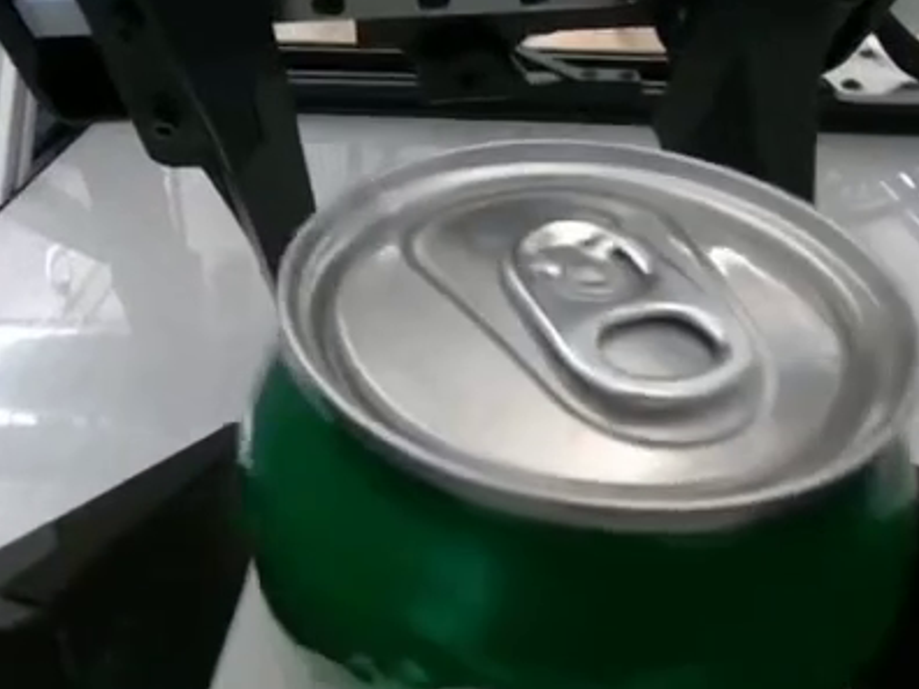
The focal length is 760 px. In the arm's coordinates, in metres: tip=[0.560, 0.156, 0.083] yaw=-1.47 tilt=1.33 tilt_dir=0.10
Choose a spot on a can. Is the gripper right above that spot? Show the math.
Can: at (585, 432)
Spot straight below the gripper: (516, 466)
Offset right in the picture ≈ 0.003 m
Offset up in the picture ≈ -0.023 m (measured in the arm's xy plane; from this camera angle, the point appears above the landing spot)
Picture right, in the arm's axes = (cos(yaw), sin(yaw)) = (cos(-1.47), sin(-1.47)) = (0.101, -0.995)
Picture up, in the arm's axes = (-sin(yaw), cos(yaw)) = (0.995, 0.101)
Move = offset right · picture right + offset up · picture up = 0.003 · (0.101, -0.995) + (-0.023) · (0.995, 0.101) = (-0.023, -0.005) m
Target = tip + move = (0.560, 0.156) + (-0.023, -0.005) = (0.537, 0.151) m
Length of the move = √((-0.023)² + (-0.005)²) = 0.024 m
Lined up (within 0.02 m)? 0.024 ≥ 0.02, so no
